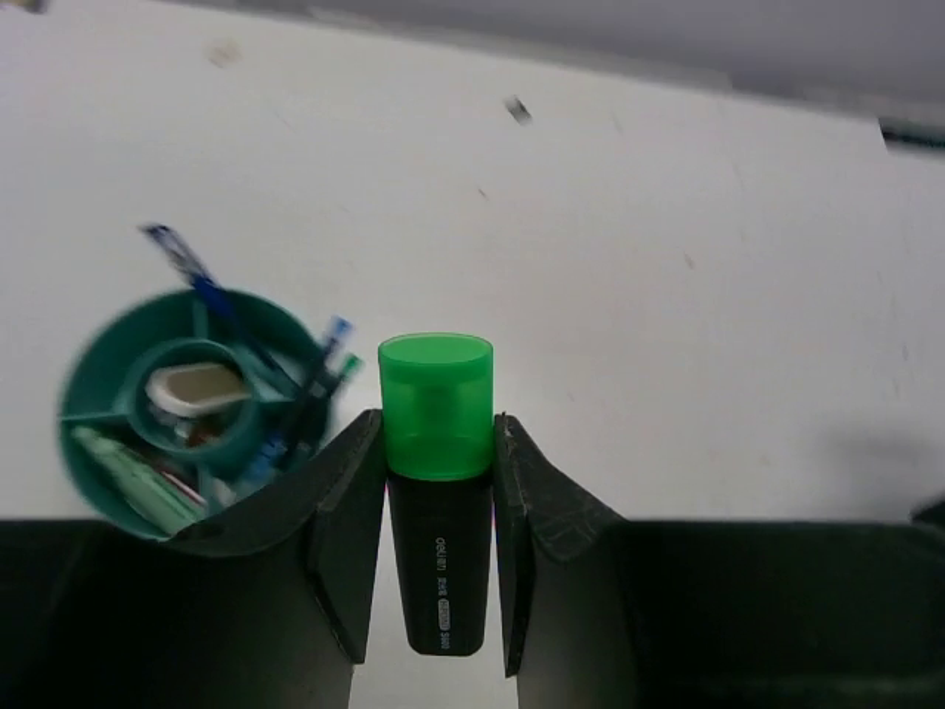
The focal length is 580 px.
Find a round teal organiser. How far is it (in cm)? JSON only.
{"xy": [169, 318], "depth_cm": 36.6}
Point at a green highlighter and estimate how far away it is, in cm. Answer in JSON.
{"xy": [434, 372], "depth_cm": 12.3}
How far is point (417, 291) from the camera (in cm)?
47.5
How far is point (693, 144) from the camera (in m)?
0.582
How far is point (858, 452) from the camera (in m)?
0.506
